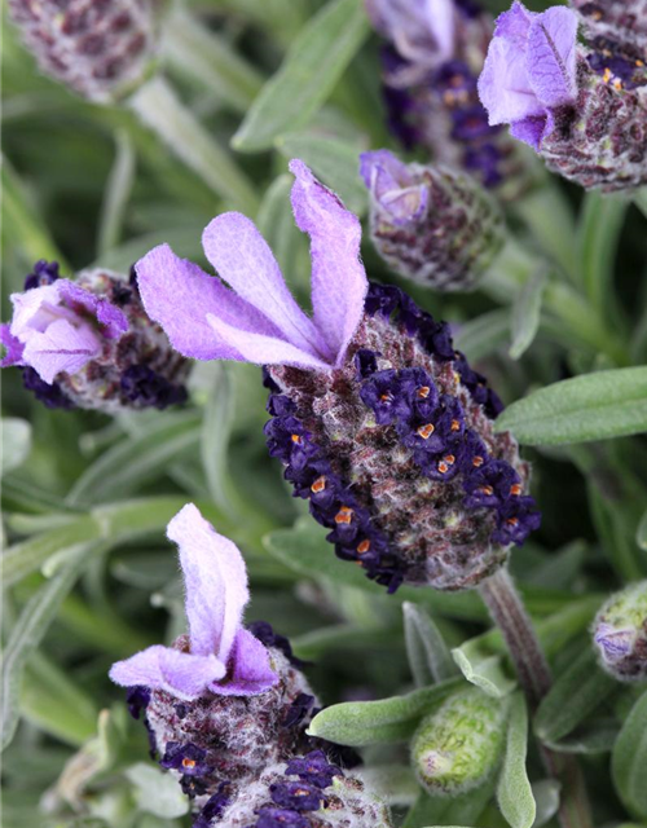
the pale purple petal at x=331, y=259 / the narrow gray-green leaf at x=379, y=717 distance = 4 cm
